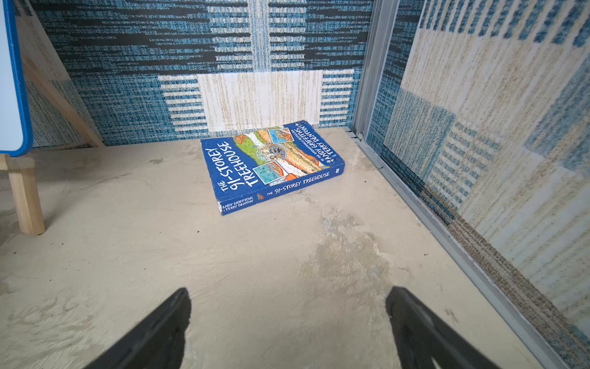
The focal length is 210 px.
**How much does the book measure along its longest side? Round it. Tell me briefly.**
In the real world, the longest dimension of the book is about 8 inches.

